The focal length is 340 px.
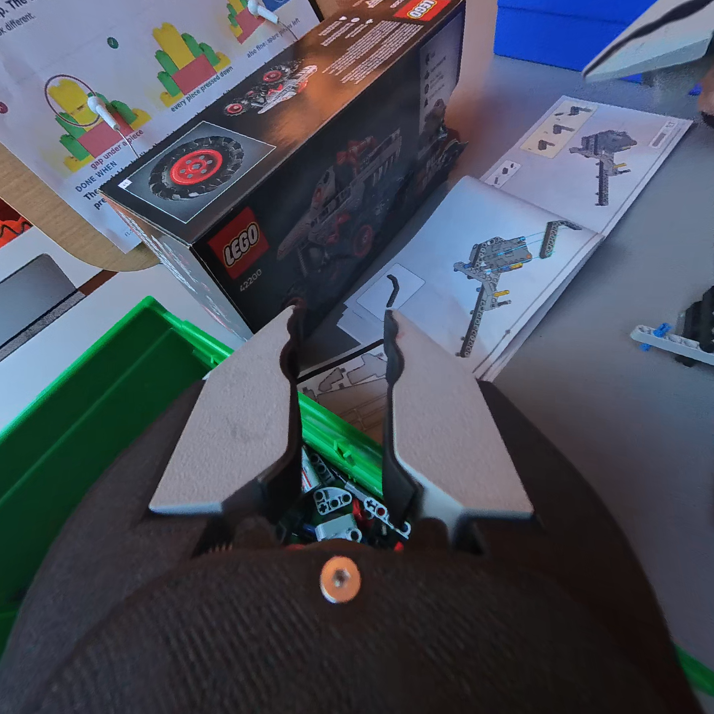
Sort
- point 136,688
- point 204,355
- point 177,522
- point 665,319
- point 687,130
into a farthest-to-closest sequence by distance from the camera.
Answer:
point 687,130 → point 665,319 → point 204,355 → point 177,522 → point 136,688

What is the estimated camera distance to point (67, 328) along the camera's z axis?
327mm

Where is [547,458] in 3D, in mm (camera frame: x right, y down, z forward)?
(40, 21, 75)

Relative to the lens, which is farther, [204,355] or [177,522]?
[204,355]

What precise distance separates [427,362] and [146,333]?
7.08 inches

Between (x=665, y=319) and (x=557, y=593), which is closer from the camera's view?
(x=557, y=593)

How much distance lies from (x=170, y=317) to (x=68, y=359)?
199mm

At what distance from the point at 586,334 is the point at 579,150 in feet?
0.711

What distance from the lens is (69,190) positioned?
22.4 cm

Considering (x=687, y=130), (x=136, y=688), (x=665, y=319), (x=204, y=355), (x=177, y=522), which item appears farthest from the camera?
(x=687, y=130)

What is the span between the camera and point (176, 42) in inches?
9.61

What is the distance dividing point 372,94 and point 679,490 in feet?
0.987

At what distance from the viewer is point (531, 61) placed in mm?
428

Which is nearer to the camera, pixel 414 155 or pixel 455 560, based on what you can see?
pixel 455 560

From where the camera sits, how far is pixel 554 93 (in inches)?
15.52

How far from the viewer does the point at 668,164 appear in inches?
12.78

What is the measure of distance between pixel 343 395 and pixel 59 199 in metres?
0.244

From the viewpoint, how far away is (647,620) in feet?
0.173

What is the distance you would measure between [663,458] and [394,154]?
0.272m

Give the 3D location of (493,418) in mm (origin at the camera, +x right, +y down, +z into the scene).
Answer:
(33, 14, 84)

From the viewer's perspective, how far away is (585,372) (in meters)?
0.251

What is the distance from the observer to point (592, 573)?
0.057 meters

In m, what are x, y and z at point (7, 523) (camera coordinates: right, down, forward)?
(-0.194, 0.092, 0.184)
